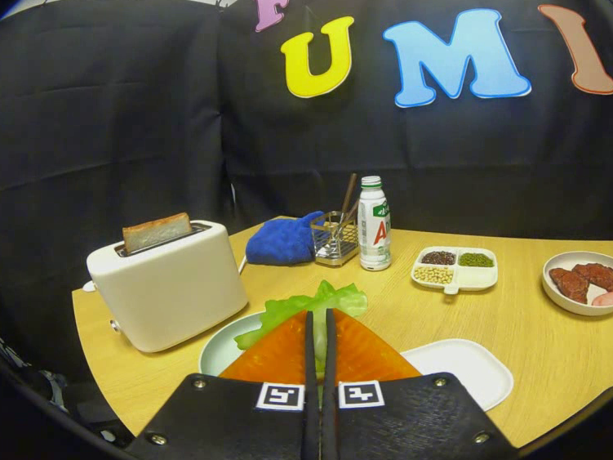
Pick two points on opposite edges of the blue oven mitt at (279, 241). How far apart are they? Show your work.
Real size ≈ 15.1 cm
Opposite edges: (246, 248), (311, 236)
Apparent size = √((311 - 246)² + (248 - 236)²) = 66 px
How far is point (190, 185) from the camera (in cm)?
110.2
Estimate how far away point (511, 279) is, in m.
0.374
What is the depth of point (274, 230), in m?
0.613
